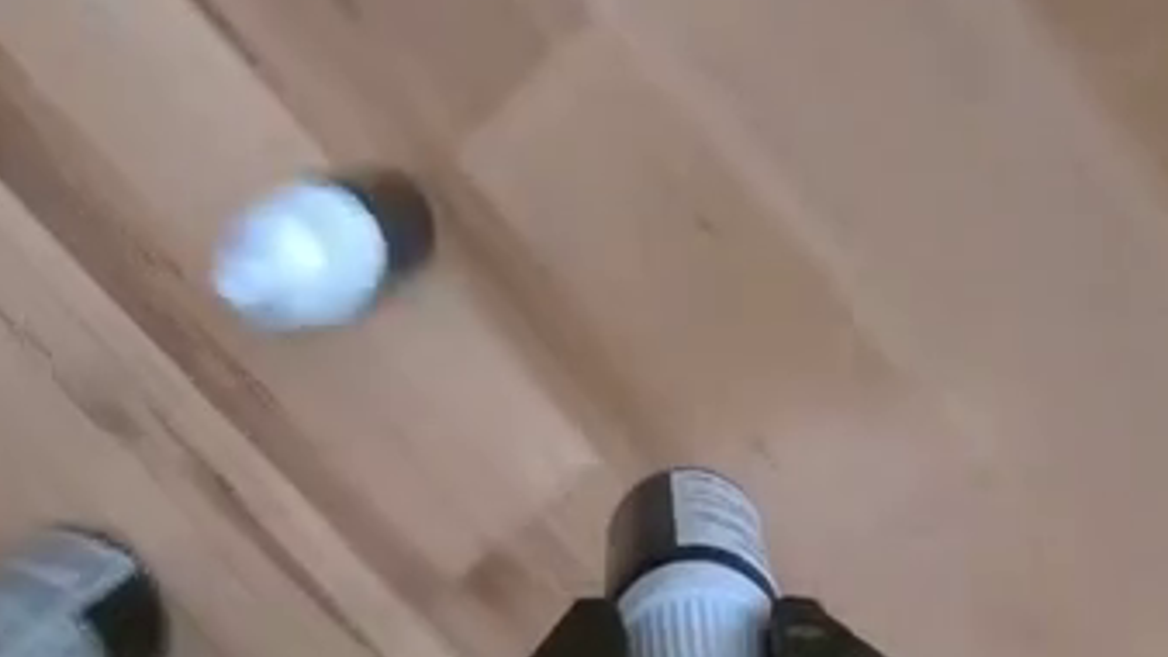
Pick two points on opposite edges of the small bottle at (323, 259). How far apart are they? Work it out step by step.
Physical span ≈ 2.0 cm
Edges: (317, 177), (329, 325)
Apparent span = √((329 - 317)² + (325 - 177)²) = 148 px
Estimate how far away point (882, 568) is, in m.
0.18
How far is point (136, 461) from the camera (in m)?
0.19
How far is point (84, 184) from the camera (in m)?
0.18
